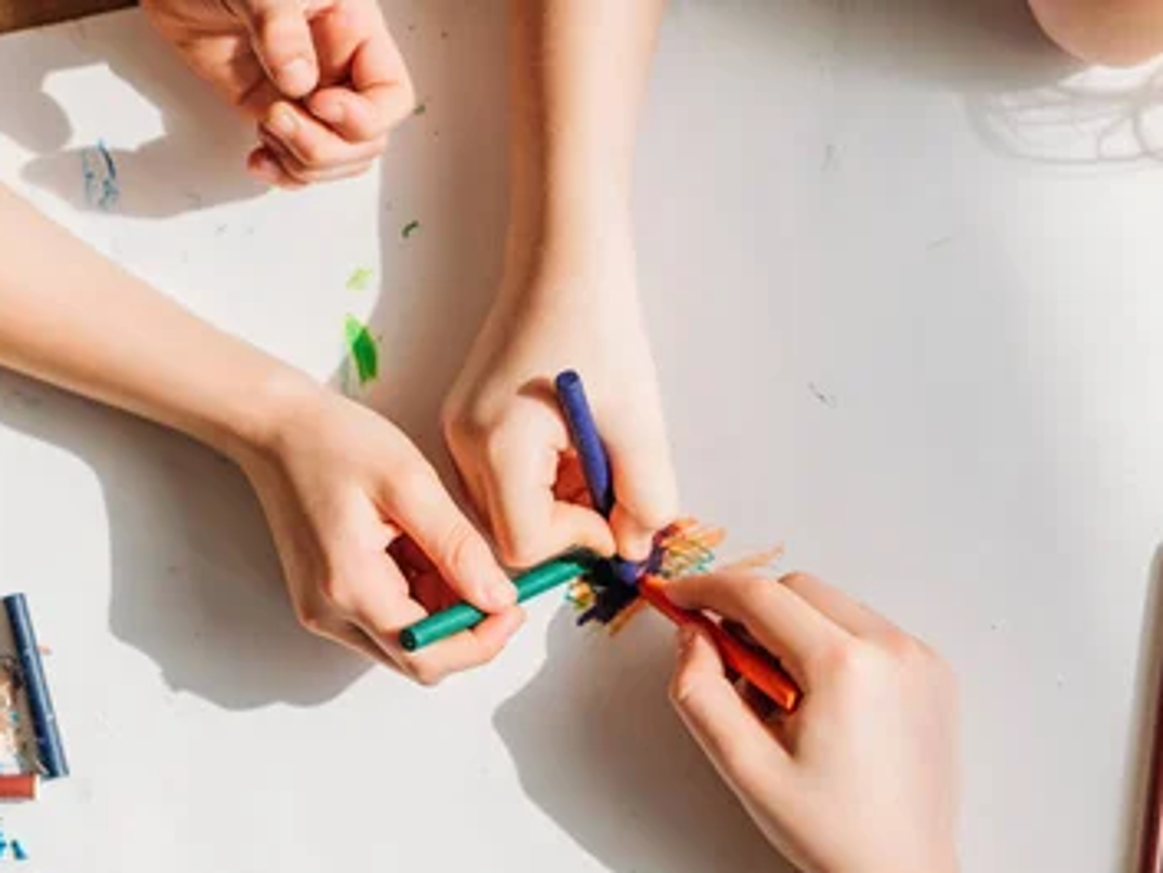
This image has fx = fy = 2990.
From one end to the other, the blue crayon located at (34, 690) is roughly six centimetres.
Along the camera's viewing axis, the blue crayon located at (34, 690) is ninety-four centimetres out.
